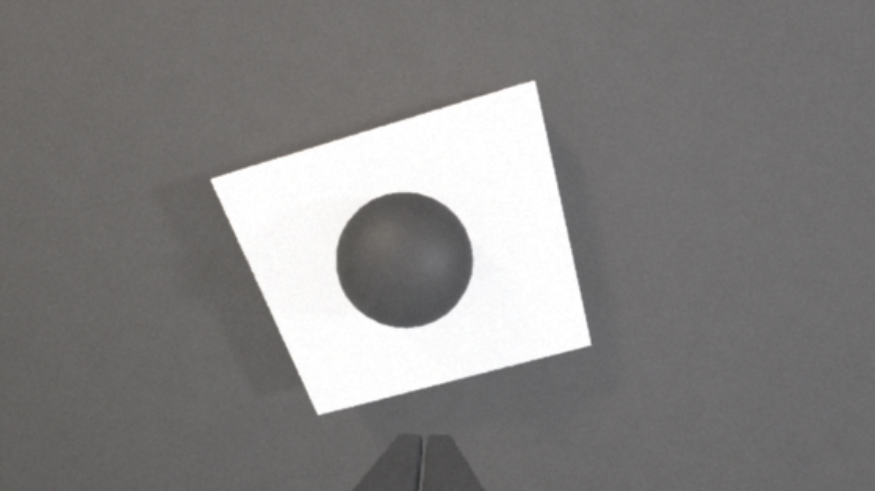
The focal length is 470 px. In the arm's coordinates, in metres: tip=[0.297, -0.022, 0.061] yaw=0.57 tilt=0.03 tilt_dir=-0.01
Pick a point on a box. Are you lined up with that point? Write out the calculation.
Box: at (448, 164)
Spot straight below the gripper: (433, 287)
Offset right in the picture: about 0.007 m
Offset up in the picture: about 0.044 m
Picture right, in the arm's axes = (cos(yaw), sin(yaw)) = (cos(0.57), sin(0.57)) = (0.842, 0.540)
Picture up, in the arm's axes = (-sin(yaw), cos(yaw)) = (-0.540, 0.842)
Move = offset right * picture right + offset up * picture up = 0.007 * (0.842, 0.540) + 0.044 * (-0.540, 0.842) = (-0.018, 0.041) m
Goal = tip + move = (0.297, -0.022) + (-0.018, 0.041) = (0.279, 0.019) m
Distance to move = sqrt((-0.018)^2 + 0.041^2) = 0.045 m
Lined up (within 0.02 m)? 0.045 >= 0.02, so no
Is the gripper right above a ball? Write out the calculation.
Ball: at (404, 260)
Spot straight below the gripper: (433, 287)
Offset right in the picture: about -0.012 m
Offset up in the picture: about 0.013 m
Picture right, in the arm's axes = (cos(yaw), sin(yaw)) = (cos(0.57), sin(0.57)) = (0.842, 0.540)
Picture up, in the arm's axes = (-sin(yaw), cos(yaw)) = (-0.540, 0.842)
Move = offset right * picture right + offset up * picture up = -0.012 * (0.842, 0.540) + 0.013 * (-0.540, 0.842) = (-0.017, 0.004) m
Goal = tip + move = (0.297, -0.022) + (-0.017, 0.004) = (0.280, -0.018) m
Distance to move = sqrt((-0.017)^2 + 0.004^2) = 0.017 m
Lined up (within 0.02 m)? 0.017 < 0.02, so yes
